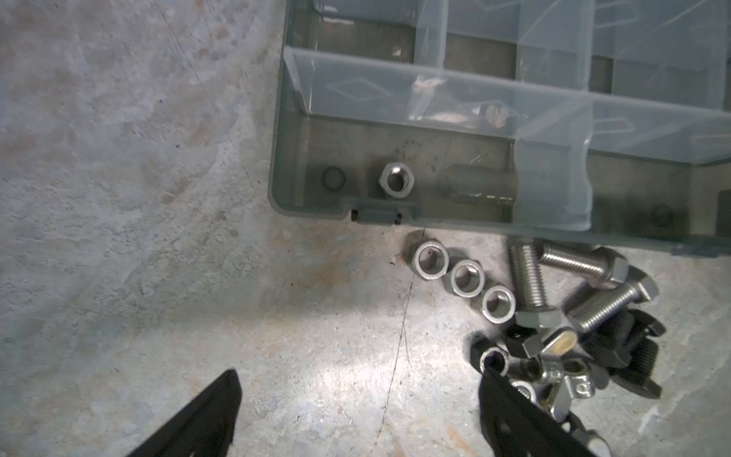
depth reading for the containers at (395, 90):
0.13 metres
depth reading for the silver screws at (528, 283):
0.17 metres
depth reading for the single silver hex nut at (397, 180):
0.17 metres
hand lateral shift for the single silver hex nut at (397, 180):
right 0.03 metres
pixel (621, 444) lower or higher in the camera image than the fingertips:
lower
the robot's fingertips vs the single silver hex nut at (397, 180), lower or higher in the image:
lower
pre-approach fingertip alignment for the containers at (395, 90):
right 0.02 metres, then up 0.09 metres
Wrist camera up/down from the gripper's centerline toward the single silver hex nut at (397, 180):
up
